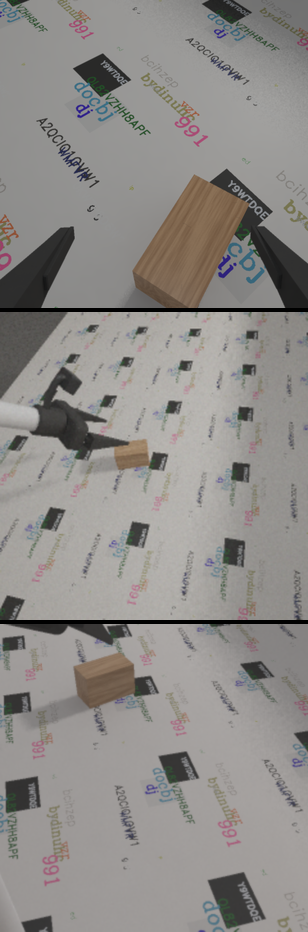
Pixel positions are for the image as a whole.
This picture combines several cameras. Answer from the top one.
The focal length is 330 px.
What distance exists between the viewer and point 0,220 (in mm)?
274

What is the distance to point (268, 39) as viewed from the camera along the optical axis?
0.402m

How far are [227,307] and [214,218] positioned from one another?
2.82 inches

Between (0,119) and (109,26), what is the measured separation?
0.583 feet

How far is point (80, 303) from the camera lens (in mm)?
239

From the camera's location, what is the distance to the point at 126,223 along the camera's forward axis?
0.894ft

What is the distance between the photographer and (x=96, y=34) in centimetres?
40.3

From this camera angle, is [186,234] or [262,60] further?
[262,60]

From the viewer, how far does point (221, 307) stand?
238 mm

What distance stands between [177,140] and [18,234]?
161 millimetres

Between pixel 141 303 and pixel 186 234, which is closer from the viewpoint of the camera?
pixel 186 234

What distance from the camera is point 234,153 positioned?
310 millimetres

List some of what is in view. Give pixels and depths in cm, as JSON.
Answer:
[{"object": "block", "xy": [189, 245], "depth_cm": 21.1}]

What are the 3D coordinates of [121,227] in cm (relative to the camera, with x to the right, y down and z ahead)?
(-2.6, 6.1, 27.0)

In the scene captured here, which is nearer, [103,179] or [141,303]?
[141,303]

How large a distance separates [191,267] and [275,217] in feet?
0.358

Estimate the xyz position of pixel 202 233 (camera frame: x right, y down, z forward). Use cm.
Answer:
(3.2, 5.2, 21.5)

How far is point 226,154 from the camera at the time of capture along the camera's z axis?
1.017ft
